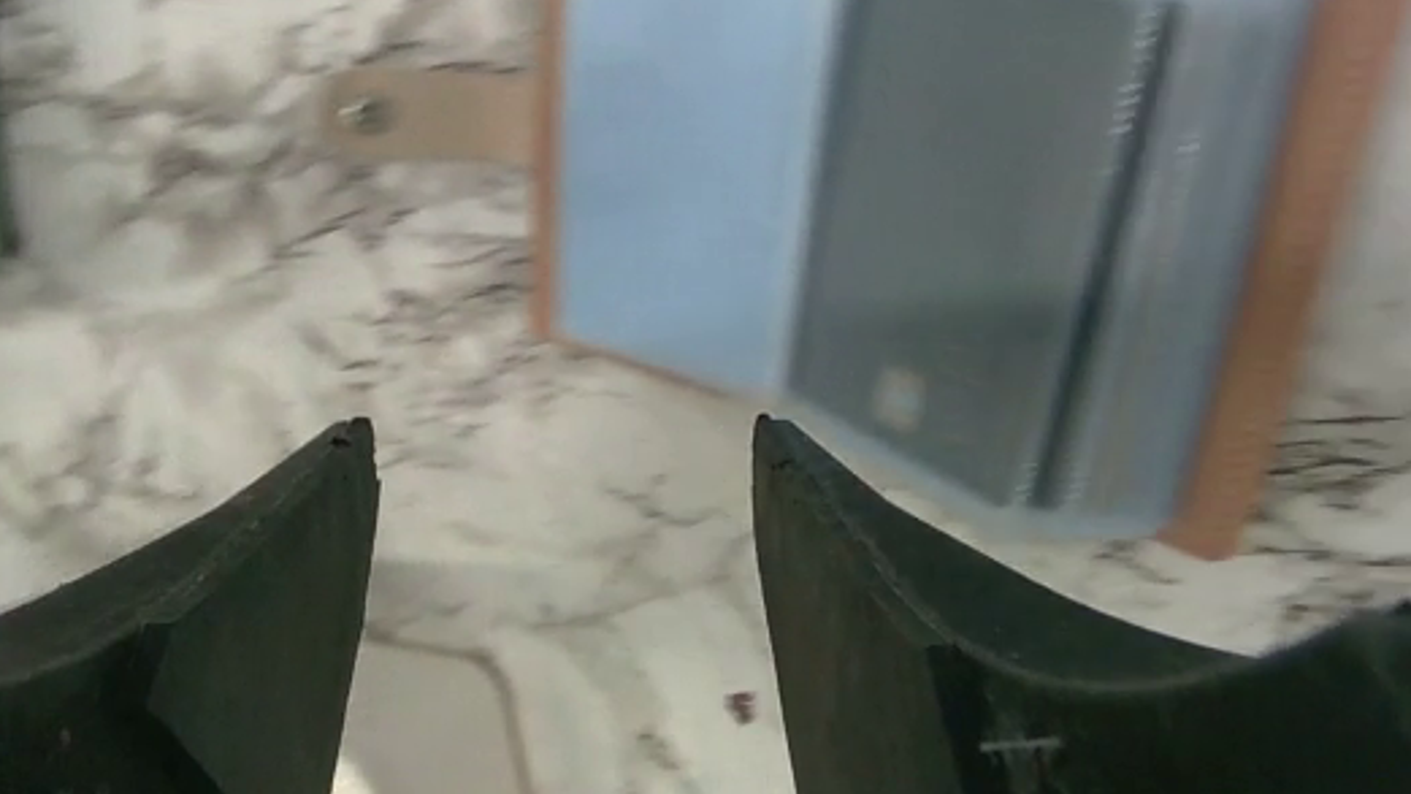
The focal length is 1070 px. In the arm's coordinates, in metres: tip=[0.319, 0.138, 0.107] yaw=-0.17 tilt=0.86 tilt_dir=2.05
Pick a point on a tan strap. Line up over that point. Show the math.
Tan strap: pixel (385, 112)
Where the gripper would land: (804, 329)
Offset right in the picture ≈ -0.127 m
Offset up in the picture ≈ 0.042 m
Picture right, in the arm's axes = (cos(yaw), sin(yaw)) = (cos(-0.17), sin(-0.17)) = (0.986, -0.169)
Picture up, in the arm's axes = (-sin(yaw), cos(yaw)) = (0.169, 0.986)
Move = offset right × picture right + offset up × picture up = -0.127 × (0.986, -0.169) + 0.042 × (0.169, 0.986) = (-0.118, 0.063) m
Goal = tip + move = (0.319, 0.138) + (-0.118, 0.063) = (0.201, 0.201) m
Distance to move = √((-0.118)² + 0.063²) = 0.134 m
Already lined up (within 0.02 m)? 0.134 ≥ 0.02, so no
